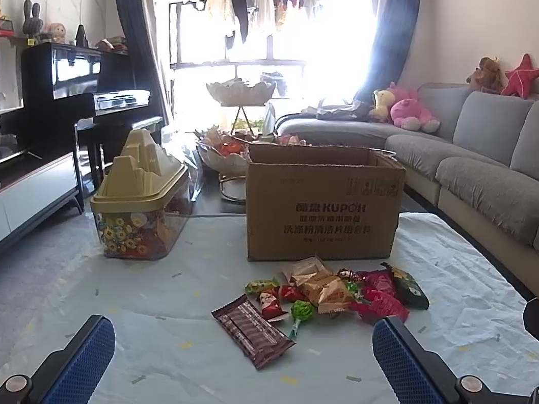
As far as I can tell, the yellow mountain-shaped lid located at [142, 203] is 434 mm from the camera.
Measured point to point, the brown chocolate bar located at [252, 335] and the pale blue cloth located at [195, 392] are 86 mm apart.
Of the pale blue cloth located at [195, 392] and the open cardboard box located at [324, 208], the lower depth value goes to the pale blue cloth.
Width-wise, the brown chocolate bar located at [252, 335] comes in at 40 mm.
The real-world distance between the open cardboard box located at [324, 208] and the yellow mountain-shaped lid located at [142, 203] is approximately 258 mm.
The camera depth at the brown chocolate bar located at [252, 335] is 312 mm.
